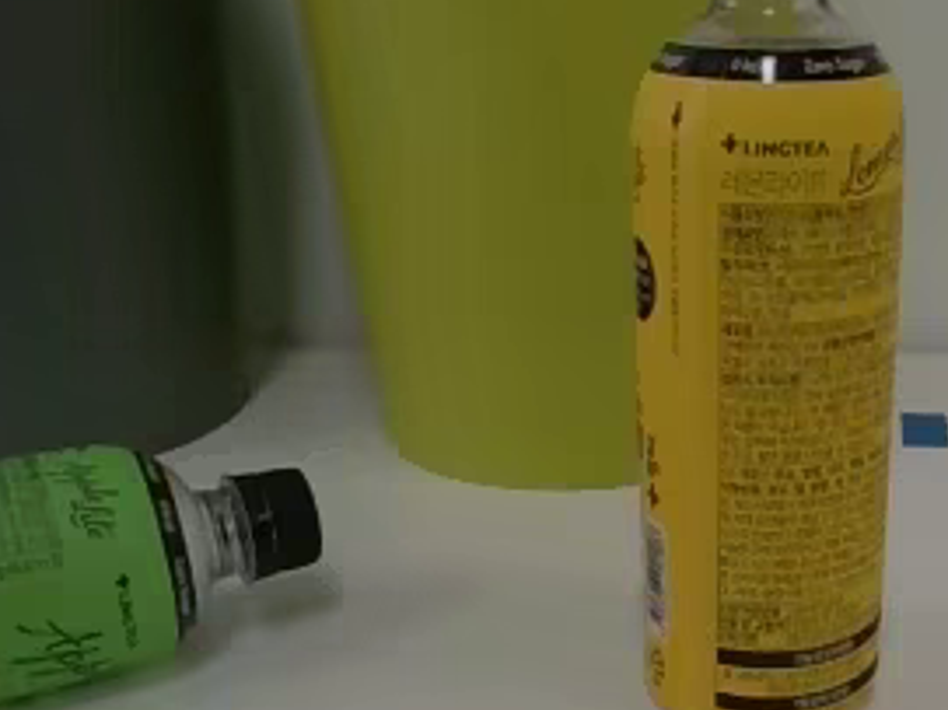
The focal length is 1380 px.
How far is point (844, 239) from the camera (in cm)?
30.1
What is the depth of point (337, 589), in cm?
43.8
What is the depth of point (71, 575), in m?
0.354
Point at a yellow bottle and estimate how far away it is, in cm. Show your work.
Position in the image: (771, 334)
Endpoints: (638, 293), (897, 293)
Size in the image = 897 - 638 = 259 px
Actual size: about 6.0 cm
Depth = focal length * actual size / size in the image = 1380 * 6.0 / 259 = 32.0 cm
